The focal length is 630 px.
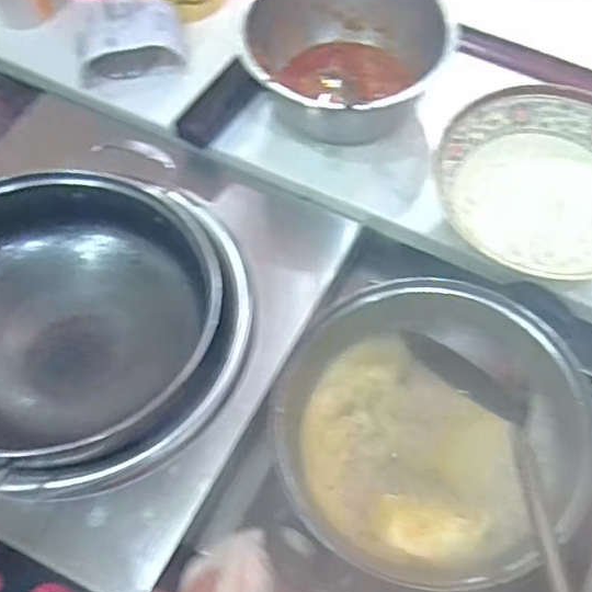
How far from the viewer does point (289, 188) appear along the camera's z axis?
684 millimetres

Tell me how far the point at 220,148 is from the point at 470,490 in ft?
1.424

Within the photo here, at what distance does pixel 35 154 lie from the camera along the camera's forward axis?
2.457 ft

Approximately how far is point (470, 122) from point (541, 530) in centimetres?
38.0

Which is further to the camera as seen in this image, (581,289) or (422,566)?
(581,289)

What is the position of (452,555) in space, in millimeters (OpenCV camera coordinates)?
(135, 224, 516)

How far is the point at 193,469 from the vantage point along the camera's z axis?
545 millimetres

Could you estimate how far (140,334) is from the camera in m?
0.658

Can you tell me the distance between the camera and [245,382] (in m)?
0.578

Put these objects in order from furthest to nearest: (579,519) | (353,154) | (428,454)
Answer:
(353,154) > (428,454) > (579,519)

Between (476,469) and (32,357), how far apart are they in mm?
441

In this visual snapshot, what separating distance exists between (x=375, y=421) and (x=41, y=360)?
1.096ft

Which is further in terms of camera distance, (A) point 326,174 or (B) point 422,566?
(A) point 326,174

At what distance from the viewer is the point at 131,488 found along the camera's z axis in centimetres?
53.8

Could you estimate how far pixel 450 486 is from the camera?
54.6 cm

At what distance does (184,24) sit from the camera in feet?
2.504

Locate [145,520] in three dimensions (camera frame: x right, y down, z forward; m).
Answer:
(-0.128, 0.190, 0.523)

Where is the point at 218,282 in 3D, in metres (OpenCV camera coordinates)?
(-0.069, -0.011, 0.576)

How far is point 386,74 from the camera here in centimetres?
71.5

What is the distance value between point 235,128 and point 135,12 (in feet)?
0.549

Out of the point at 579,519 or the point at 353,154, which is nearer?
the point at 579,519

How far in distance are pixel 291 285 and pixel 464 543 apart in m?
0.296

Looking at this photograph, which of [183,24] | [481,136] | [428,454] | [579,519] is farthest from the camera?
[183,24]
